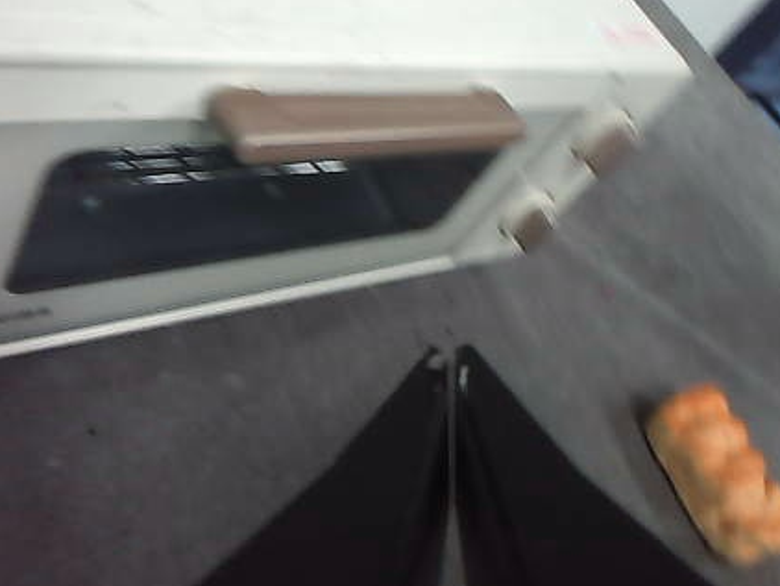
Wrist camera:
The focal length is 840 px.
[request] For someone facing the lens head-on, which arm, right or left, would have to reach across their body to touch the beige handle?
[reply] Left
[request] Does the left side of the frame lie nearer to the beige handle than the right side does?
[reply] Yes
